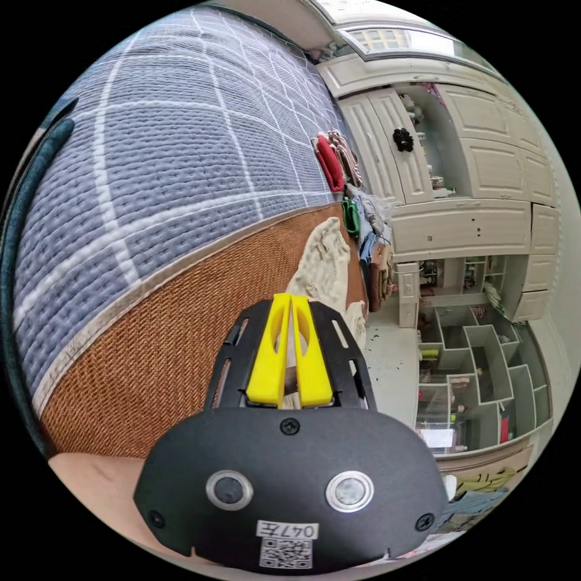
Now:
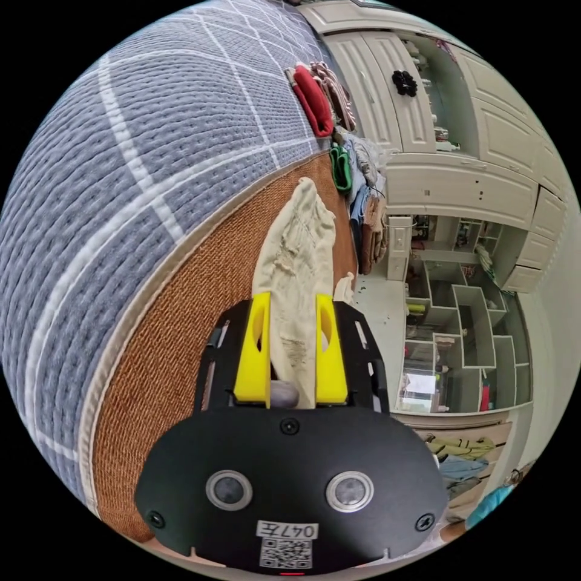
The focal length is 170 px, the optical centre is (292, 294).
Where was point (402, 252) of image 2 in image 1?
[412, 298]
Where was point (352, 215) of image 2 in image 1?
[361, 256]
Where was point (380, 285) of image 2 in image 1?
[393, 333]
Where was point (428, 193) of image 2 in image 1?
[431, 238]
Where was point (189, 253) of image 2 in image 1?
[264, 228]
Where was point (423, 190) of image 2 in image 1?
[426, 237]
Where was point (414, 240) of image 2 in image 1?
[424, 287]
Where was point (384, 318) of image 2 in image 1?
[397, 363]
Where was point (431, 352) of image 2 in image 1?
[446, 394]
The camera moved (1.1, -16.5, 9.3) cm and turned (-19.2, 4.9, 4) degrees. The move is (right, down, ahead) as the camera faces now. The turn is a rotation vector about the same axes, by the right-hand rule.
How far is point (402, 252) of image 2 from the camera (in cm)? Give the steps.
Match in image 1: (412, 298)
Lens distortion: too large to triangulate
Depth ≈ 159.3 cm
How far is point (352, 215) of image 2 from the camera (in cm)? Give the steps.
Match in image 1: (361, 256)
Lens distortion: too large to triangulate
Depth ≈ 77.1 cm
